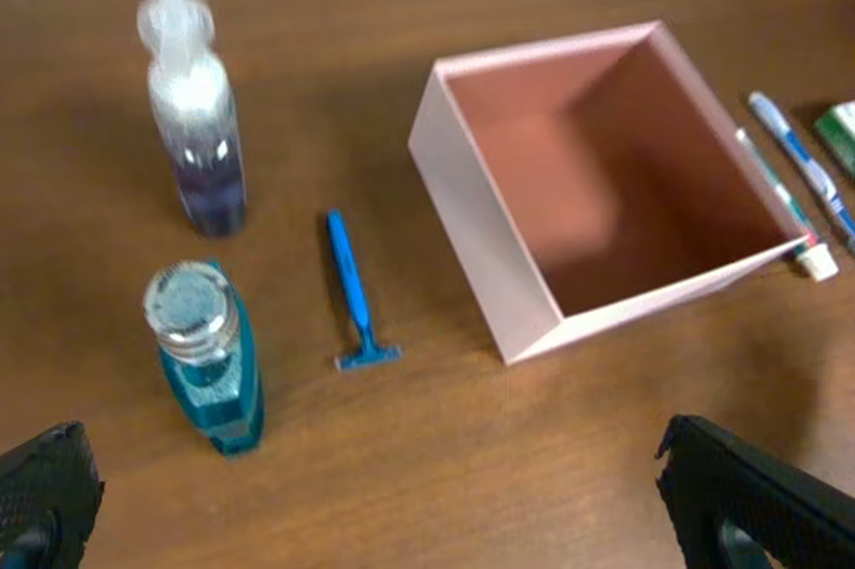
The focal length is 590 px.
Suppose someone rolled the bottle at 192,101 directly at the blue handle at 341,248. Would it head toward the right or left of the photo? right
If a spotlight sweeping sideways lit the bottle at 192,101 first and then the blue handle, which way was it moving, left or right? right
